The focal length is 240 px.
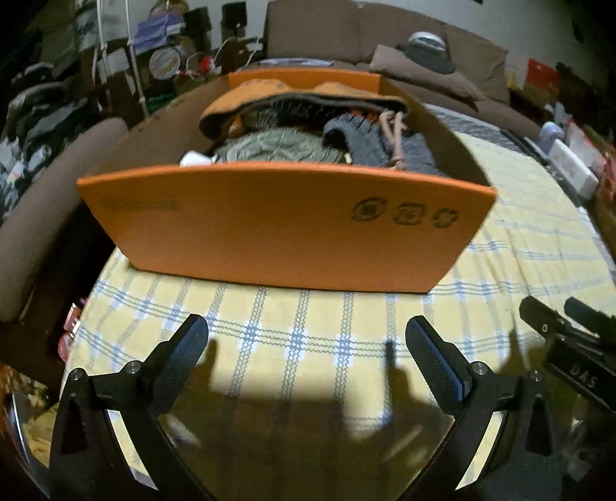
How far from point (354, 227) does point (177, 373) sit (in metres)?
0.099

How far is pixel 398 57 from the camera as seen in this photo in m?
0.752

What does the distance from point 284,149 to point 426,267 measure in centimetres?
11.7

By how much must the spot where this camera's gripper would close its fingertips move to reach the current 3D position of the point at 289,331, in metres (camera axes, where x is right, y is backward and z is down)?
(-0.010, -0.010, 0.016)

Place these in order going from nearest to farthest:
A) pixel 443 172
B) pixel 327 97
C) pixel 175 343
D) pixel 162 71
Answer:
pixel 175 343, pixel 443 172, pixel 327 97, pixel 162 71

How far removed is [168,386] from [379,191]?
0.363ft

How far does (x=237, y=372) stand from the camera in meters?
0.122

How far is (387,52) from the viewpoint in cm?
77.3

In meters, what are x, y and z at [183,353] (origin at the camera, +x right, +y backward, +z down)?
(-0.050, -0.081, 0.042)

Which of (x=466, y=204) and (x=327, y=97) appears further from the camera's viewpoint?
(x=327, y=97)

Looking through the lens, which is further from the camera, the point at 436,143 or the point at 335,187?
the point at 436,143

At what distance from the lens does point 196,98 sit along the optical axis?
219 millimetres

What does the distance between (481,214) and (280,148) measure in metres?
0.127

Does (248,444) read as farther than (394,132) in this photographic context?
No

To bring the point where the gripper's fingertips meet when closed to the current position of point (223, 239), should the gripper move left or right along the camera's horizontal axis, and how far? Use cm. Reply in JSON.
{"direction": "left", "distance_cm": 4.4}

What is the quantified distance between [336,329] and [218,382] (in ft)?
0.260

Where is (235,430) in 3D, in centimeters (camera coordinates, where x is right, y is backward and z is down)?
(-3.9, -9.8, 9.9)

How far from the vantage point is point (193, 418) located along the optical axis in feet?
0.325

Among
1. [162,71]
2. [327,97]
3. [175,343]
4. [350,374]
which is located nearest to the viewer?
[175,343]

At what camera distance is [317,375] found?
0.403ft

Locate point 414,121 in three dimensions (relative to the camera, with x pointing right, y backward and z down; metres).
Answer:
(0.108, -0.196, -0.128)

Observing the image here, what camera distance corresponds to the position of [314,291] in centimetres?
15.9

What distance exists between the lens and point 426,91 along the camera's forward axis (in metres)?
0.797

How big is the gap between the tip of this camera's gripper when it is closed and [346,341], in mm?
33

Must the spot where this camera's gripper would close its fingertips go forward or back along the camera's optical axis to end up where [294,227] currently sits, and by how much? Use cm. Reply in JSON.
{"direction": "back", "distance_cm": 1.9}

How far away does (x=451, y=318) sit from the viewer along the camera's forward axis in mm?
140

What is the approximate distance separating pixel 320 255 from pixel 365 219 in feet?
0.113
